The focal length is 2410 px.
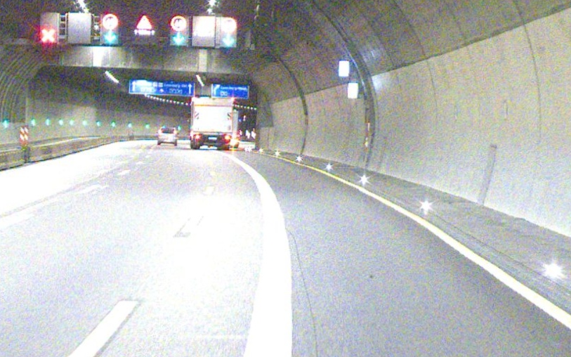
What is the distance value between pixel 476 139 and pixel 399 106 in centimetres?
2515

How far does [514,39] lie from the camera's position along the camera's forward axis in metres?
41.7

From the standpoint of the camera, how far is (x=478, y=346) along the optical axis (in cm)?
1564

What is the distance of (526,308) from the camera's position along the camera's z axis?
18.8m

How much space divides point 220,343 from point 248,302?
3.38 m

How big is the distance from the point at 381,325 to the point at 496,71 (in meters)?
29.0

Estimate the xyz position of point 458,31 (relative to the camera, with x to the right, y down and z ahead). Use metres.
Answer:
(3.72, -3.11, 51.41)

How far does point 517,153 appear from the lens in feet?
141

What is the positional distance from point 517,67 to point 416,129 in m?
26.7

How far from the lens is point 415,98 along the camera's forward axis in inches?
2705

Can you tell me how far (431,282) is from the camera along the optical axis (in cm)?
2180

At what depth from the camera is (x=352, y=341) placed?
1601 cm

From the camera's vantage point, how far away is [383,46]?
75128 millimetres

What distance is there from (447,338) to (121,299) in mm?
4210

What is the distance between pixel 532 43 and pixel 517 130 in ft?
13.2

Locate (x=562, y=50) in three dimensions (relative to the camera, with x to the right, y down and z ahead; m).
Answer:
(4.11, -1.89, 35.66)

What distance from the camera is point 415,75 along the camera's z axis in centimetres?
6835

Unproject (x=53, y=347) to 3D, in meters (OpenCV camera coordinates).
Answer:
(-1.50, 1.09, 15.65)
